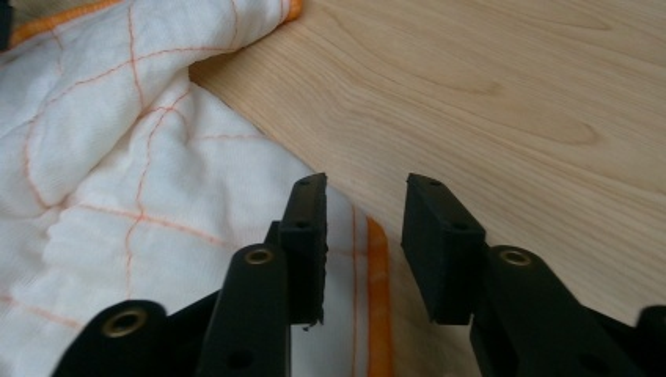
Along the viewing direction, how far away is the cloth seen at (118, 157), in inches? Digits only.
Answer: 5.0
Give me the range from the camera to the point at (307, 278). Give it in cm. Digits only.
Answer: 7.6
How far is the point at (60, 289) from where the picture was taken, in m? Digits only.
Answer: 0.117
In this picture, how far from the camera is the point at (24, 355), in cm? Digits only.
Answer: 11.3
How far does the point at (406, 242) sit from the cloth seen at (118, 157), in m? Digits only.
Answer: 0.110
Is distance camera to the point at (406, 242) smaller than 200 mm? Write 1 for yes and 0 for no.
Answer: 1
